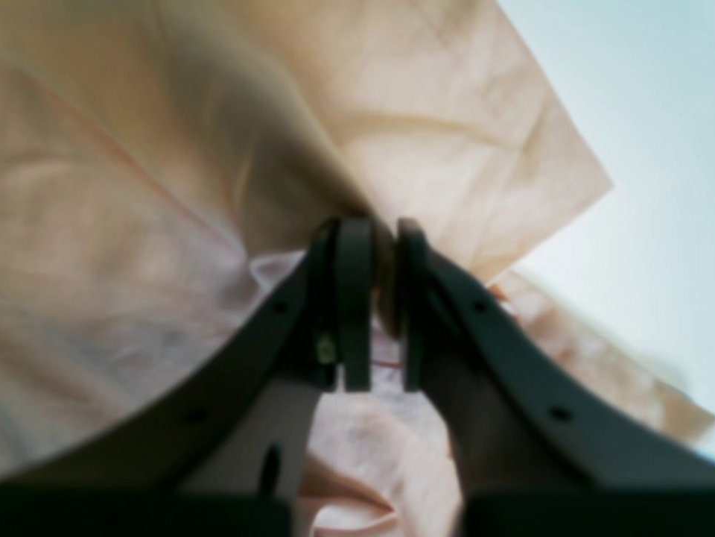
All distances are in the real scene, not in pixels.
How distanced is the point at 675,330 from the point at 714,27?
0.372ft

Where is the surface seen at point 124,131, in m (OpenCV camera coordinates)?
(-0.075, -0.044, 0.137)

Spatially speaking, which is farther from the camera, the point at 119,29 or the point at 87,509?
the point at 119,29

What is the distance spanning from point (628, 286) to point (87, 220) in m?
0.196

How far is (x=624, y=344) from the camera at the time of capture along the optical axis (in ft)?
0.511

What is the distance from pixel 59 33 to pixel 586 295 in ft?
0.661

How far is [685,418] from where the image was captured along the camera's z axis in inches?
6.26

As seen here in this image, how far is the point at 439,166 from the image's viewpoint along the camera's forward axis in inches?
5.32

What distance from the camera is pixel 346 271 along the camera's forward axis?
0.298ft

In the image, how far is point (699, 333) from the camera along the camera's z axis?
0.512ft

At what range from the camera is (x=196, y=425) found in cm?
5.6

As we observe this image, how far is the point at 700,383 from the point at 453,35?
6.64 inches

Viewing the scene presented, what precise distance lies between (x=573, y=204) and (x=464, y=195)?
0.045m

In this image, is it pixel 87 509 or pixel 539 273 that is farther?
pixel 539 273

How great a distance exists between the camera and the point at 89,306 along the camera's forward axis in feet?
0.464

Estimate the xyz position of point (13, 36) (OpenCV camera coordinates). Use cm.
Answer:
(-10.7, -7.2, 13.2)

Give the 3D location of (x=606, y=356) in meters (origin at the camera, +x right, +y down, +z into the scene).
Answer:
(0.098, 0.035, 0.155)

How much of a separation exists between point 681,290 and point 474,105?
4.35 inches

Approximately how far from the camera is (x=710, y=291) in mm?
153

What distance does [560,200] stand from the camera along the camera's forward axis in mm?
145
